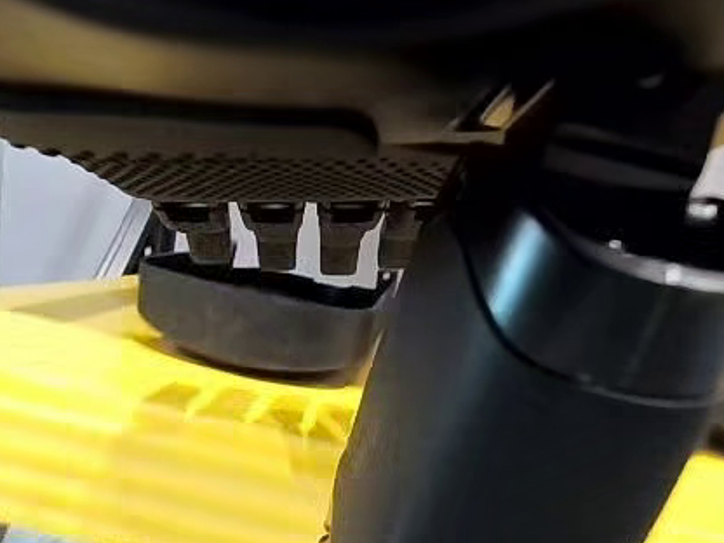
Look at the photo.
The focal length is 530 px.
Can you estimate how far the surface at [354, 185] is from the surface at [437, 411] in m? Roughly is fine.
Answer:
0.04 m
How much distance lies between the surface at [176, 160] and the surface at [383, 460], point to point in m? Roughly is fine.
Answer:
0.05 m
Would you say the surface at [67, 148] lies more than 0.1 m from where the camera is? (Y/N)
Answer:
N
Where along the depth axis is the surface at [383, 460], counting from the camera in m? Roughly is fine.
Answer:
0.07 m
Identify the one closer to the camera: the surface at [155, 143] or the surface at [16, 387].
Answer:
the surface at [155, 143]
dist the surface at [155, 143] to the surface at [16, 387] in m? Roughly is fine.
Answer:
0.17 m
Is the surface at [176, 160] at less than 0.1 m from the camera? (Y/N)
Answer:
Y
